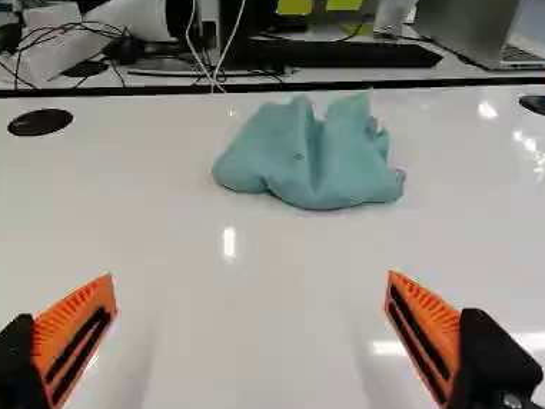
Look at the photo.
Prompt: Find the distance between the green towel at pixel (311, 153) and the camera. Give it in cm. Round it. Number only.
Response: 41

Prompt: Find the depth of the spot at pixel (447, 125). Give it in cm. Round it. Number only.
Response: 54

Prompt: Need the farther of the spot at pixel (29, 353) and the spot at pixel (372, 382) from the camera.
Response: spot at pixel (372, 382)

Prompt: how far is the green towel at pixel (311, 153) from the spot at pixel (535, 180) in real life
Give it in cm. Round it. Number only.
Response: 28

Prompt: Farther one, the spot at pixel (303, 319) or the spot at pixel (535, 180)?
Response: spot at pixel (535, 180)

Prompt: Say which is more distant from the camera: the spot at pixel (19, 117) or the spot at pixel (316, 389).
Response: spot at pixel (19, 117)

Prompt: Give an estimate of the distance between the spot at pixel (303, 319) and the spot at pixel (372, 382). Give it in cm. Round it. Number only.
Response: 6

